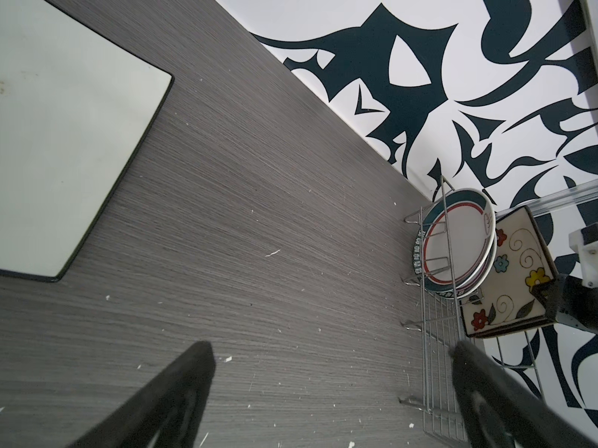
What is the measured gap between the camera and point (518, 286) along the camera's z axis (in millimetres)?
437

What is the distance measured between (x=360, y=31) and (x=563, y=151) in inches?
22.57

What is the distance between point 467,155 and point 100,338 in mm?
746

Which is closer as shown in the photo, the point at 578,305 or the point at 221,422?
the point at 221,422

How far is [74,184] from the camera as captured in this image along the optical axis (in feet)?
0.720

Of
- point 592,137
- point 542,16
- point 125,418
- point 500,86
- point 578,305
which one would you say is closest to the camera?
point 125,418

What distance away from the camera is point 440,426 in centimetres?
41.4

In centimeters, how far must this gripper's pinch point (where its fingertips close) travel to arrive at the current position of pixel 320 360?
25.6

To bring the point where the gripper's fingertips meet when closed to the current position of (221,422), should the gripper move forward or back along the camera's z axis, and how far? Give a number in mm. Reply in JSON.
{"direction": "forward", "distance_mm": 148}

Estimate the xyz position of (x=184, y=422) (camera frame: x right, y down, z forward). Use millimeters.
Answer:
(-36, 59, 87)

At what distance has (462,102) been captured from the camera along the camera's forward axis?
491mm

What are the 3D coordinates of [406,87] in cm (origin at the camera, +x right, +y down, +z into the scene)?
(22.5, -26.7, 48.9)

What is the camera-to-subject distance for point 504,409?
63 millimetres

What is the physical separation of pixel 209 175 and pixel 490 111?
1.921 ft

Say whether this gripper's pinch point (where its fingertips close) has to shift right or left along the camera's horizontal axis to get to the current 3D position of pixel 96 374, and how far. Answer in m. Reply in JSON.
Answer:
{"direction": "left", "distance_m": 0.158}

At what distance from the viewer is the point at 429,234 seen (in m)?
0.511

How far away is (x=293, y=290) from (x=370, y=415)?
0.195 m

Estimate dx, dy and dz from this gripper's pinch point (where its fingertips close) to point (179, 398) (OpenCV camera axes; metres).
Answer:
(-0.047, 0.002, -0.011)

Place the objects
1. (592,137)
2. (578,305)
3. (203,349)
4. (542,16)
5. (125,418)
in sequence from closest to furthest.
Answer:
1. (125,418)
2. (203,349)
3. (578,305)
4. (542,16)
5. (592,137)

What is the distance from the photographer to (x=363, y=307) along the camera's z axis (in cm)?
39.7

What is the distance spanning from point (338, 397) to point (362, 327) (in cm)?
9.6

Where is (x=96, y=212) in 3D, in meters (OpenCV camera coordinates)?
(-0.158, -0.009, 0.220)

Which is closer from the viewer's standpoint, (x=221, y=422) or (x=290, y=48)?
(x=221, y=422)

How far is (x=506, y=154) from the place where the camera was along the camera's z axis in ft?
1.881

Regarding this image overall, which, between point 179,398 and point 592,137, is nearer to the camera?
point 179,398

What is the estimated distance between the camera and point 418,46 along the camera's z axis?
426mm

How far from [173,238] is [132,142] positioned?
91 millimetres
